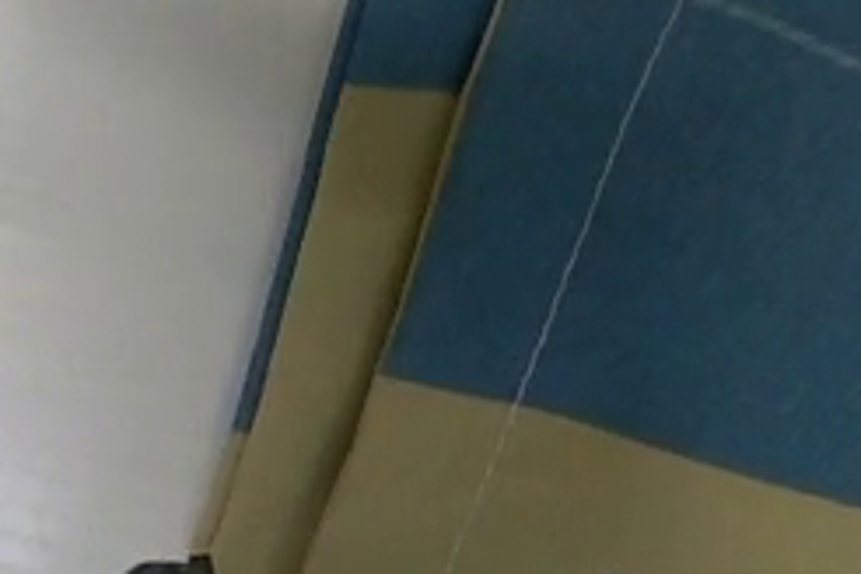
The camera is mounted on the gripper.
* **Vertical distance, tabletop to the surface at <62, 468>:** 0.0 centimetres
